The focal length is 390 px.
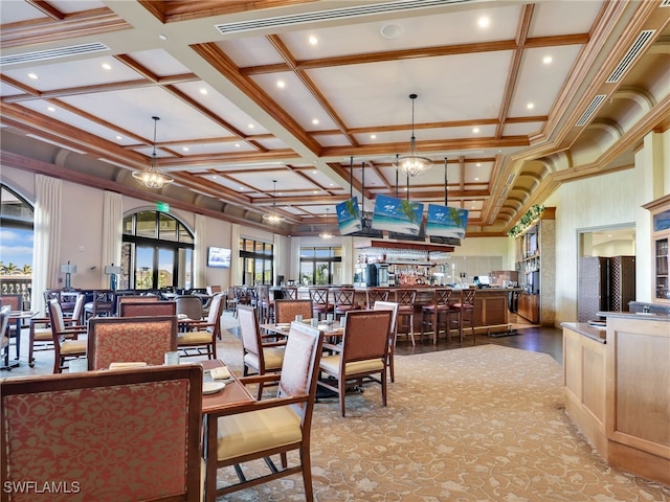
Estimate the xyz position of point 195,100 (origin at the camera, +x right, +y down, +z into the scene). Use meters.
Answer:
(-2.15, -2.31, 5.93)

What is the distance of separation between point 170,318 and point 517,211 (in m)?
15.3

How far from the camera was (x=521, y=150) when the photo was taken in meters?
7.25

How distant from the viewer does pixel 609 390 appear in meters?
2.73

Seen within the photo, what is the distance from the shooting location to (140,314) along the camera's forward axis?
180 inches

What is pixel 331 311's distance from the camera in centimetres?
775

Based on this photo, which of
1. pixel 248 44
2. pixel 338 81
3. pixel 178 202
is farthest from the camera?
pixel 178 202

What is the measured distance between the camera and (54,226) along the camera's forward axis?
8547mm

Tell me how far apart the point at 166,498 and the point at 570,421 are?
3.53 metres

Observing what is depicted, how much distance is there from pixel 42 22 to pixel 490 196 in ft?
35.5

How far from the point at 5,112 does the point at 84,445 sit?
7.34 meters

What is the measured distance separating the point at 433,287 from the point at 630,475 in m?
6.05

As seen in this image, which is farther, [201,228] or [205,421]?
[201,228]

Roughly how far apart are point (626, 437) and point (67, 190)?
34.8ft

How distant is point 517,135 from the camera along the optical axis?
6984 mm

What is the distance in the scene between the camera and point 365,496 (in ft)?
7.68

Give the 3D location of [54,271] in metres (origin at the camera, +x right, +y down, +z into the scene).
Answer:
(-6.19, 0.45, 8.53)

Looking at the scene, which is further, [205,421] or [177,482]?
[205,421]

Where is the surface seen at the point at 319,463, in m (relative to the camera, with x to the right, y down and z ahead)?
(-0.11, 1.50, 2.72)

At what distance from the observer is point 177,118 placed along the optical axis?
6633mm

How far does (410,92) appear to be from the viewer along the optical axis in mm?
5465

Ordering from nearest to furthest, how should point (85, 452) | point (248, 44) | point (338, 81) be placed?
point (85, 452) → point (248, 44) → point (338, 81)

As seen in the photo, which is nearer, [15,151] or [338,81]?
[338,81]
